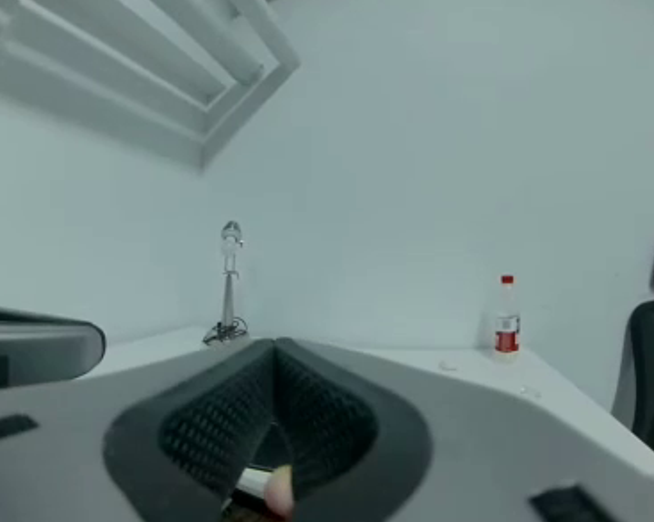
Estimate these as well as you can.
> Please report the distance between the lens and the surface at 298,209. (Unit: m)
Around 0.969 m.
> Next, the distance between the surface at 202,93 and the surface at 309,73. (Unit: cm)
Approximately 57.2 cm.
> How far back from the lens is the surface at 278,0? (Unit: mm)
It's 991 mm away.
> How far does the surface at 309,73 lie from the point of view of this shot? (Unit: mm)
950 mm or so.
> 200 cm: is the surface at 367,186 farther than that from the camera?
no
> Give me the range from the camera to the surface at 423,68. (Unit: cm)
That's 82.3 cm.
